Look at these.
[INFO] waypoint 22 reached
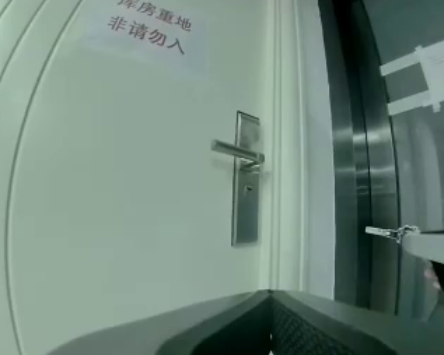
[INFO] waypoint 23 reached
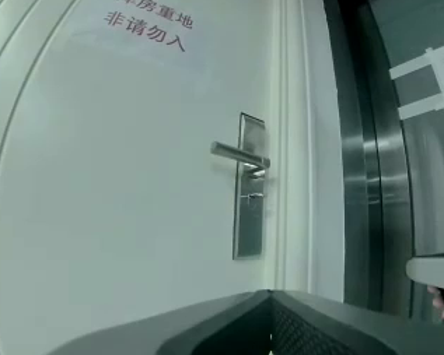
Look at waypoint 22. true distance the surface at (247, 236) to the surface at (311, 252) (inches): 8.5
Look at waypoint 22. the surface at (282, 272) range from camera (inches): 18.8
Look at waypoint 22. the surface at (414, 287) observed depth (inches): 17.7
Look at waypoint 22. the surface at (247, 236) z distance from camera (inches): 19.1
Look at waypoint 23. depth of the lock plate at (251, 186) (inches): 18.1
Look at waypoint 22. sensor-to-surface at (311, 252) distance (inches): 21.4
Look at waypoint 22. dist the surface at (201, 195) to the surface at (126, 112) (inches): 8.8
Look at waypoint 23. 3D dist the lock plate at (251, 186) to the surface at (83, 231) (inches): 12.9
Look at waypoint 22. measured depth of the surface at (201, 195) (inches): 18.0
